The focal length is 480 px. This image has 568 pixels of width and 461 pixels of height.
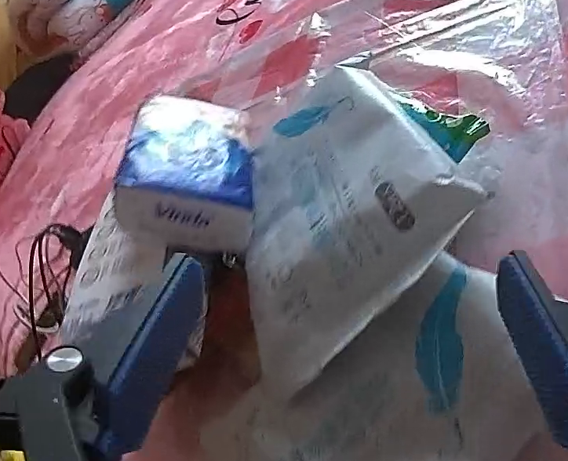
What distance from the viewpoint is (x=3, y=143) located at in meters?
1.539

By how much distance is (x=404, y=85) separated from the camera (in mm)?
255

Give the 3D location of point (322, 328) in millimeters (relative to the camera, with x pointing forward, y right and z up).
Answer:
(149, 11, -31)

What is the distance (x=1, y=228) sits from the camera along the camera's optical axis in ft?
3.809

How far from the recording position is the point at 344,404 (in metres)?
0.144

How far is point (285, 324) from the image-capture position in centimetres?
16.1

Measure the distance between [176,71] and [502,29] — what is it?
28.92 inches

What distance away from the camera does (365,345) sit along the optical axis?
148 millimetres

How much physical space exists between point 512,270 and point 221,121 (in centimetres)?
15.0

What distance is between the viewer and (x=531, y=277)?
0.318 feet

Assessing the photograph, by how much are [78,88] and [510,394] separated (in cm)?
161.2

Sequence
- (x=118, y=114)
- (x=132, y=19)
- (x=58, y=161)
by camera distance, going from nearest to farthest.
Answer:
(x=118, y=114)
(x=58, y=161)
(x=132, y=19)

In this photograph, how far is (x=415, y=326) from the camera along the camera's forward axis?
141 millimetres

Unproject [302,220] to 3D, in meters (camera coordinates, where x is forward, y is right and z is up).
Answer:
(0.170, 0.006, 0.003)

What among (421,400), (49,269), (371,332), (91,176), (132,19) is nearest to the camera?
(421,400)

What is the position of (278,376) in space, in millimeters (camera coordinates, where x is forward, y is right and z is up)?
(159, -3, -50)

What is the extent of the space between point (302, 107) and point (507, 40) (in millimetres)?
117

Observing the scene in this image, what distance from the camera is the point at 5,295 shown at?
817mm

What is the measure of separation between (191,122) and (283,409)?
0.400 ft

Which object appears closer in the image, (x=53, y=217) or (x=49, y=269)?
(x=49, y=269)

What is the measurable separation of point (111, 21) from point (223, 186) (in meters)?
1.978

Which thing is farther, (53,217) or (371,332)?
(53,217)

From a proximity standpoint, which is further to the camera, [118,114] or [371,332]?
[118,114]
